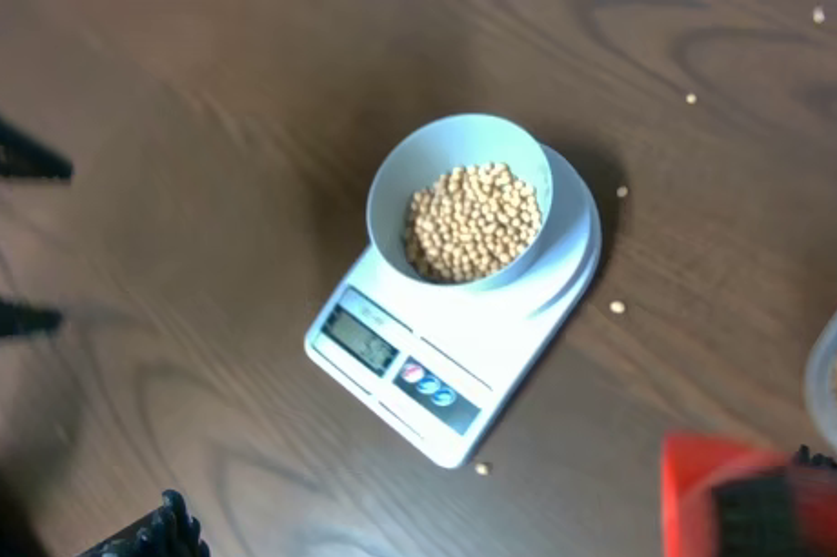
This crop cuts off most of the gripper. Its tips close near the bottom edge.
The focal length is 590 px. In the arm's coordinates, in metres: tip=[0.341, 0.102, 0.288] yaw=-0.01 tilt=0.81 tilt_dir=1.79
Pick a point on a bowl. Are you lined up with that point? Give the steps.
Bowl: at (441, 141)
Spot straight below the gripper: (586, 545)
Offset right in the image ≈ -0.076 m
Offset up in the image ≈ 0.251 m
Image right, in the arm's axes = (cos(yaw), sin(yaw)) = (cos(-0.01), sin(-0.01)) = (1.000, -0.010)
Image up, in the arm's axes = (-sin(yaw), cos(yaw)) = (0.010, 1.000)
Move = offset right × image right + offset up × image up = -0.076 × (1.000, -0.010) + 0.251 × (0.010, 1.000) = (-0.073, 0.252) m
New position = tip + move = (0.341, 0.102) + (-0.073, 0.252) = (0.268, 0.354) m
Distance to move = √((-0.073)² + 0.252²) = 0.262 m
Lined up (within 0.02 m)? 0.262 ≥ 0.02, so no
